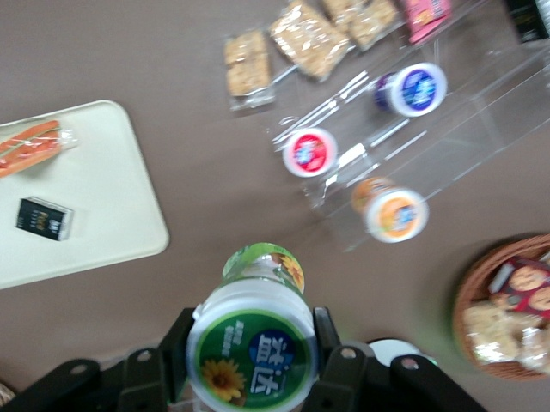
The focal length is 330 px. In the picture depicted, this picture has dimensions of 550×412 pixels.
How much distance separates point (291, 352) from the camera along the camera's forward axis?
0.414ft

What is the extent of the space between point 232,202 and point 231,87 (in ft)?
0.615

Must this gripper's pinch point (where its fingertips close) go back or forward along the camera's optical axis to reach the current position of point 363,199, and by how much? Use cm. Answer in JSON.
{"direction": "forward", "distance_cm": 21.4}

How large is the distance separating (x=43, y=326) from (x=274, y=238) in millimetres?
477

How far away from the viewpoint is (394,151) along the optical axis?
54.5cm

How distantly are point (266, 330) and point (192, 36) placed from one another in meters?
0.493

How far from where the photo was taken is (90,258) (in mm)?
586

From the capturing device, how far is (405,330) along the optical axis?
0.642 metres

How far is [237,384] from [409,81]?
1.128ft

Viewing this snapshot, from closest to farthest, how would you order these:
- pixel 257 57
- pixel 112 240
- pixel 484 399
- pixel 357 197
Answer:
pixel 357 197 → pixel 257 57 → pixel 112 240 → pixel 484 399

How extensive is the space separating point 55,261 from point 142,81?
35.6 cm

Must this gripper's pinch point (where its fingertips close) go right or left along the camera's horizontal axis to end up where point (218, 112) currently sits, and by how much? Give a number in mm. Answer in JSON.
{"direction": "left", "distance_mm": 85}

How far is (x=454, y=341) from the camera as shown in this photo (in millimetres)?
650

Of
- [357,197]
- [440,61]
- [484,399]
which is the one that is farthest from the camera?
[484,399]

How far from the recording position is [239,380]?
0.128m

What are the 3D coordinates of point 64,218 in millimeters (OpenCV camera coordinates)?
(-353, 20, 540)

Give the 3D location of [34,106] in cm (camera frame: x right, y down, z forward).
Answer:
(-38.5, -15.9, 51.7)

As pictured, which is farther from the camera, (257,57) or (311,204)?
(311,204)

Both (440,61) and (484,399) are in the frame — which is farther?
(484,399)

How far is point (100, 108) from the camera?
518 millimetres

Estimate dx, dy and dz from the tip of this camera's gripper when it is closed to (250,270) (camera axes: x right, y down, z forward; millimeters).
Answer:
(-4, -23, 2)

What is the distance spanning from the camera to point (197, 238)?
1.908 feet

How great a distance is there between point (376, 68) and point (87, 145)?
18.80 inches

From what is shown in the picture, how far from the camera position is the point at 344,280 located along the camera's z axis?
0.610 m

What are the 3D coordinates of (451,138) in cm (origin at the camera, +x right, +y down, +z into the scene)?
(28.4, -11.2, 54.1)

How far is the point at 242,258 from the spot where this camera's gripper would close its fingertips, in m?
0.043

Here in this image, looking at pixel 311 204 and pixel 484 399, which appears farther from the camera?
pixel 484 399
